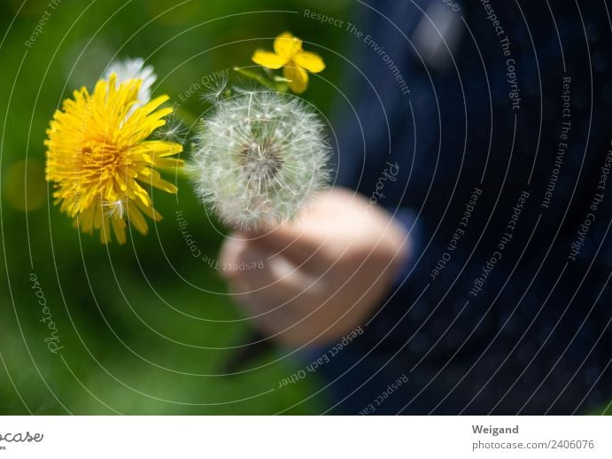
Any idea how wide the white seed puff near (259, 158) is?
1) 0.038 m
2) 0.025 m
1
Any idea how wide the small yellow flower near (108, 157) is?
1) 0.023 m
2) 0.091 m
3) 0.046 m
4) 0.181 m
3
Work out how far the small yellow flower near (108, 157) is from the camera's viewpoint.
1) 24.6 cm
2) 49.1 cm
1
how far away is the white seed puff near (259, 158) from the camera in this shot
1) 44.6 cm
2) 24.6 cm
2
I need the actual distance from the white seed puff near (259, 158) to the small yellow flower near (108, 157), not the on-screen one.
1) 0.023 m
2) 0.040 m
2
